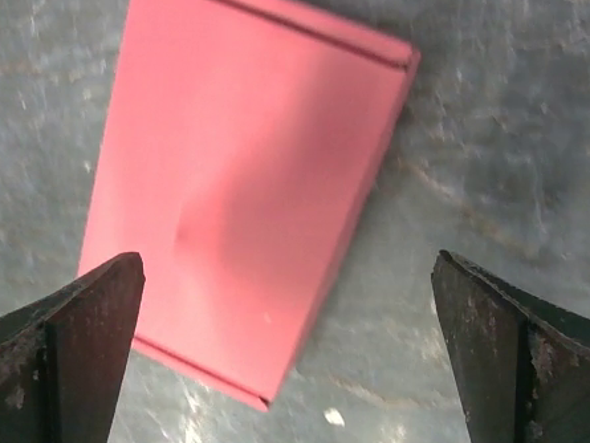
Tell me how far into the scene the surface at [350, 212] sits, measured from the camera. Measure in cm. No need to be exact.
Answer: The camera is 15 centimetres from the surface at [350, 212].
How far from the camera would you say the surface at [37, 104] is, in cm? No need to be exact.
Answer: It's about 19 centimetres away.
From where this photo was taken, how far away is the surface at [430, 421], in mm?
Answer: The surface at [430, 421] sits about 194 millimetres away.
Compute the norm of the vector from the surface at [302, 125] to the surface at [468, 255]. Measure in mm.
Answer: About 72 millimetres, straight-line.
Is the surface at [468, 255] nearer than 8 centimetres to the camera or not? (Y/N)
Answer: N
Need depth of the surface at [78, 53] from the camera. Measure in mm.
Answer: Approximately 182 millimetres.
